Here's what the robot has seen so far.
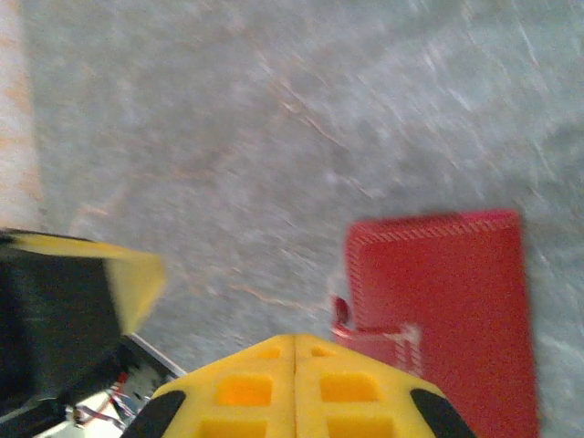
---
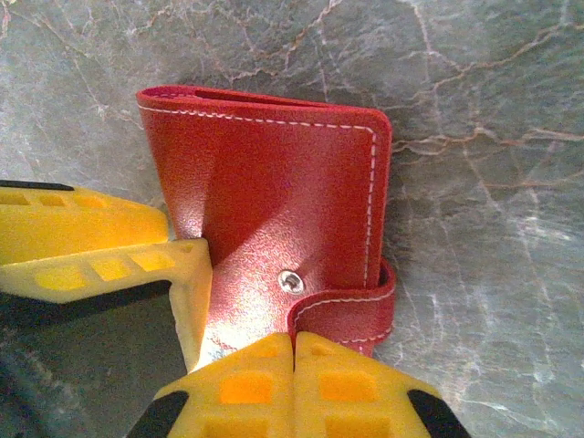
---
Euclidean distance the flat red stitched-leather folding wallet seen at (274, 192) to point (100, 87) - 9 centimeters
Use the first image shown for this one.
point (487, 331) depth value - 14 centimeters
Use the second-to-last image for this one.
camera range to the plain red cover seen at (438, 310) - 14 centimeters
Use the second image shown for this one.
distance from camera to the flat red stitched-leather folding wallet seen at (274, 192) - 10 centimeters
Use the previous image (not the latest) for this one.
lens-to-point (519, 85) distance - 14 centimeters
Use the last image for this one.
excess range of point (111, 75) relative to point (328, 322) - 2 centimeters
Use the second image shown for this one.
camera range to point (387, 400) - 6 centimeters
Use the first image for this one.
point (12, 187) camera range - 55 centimeters
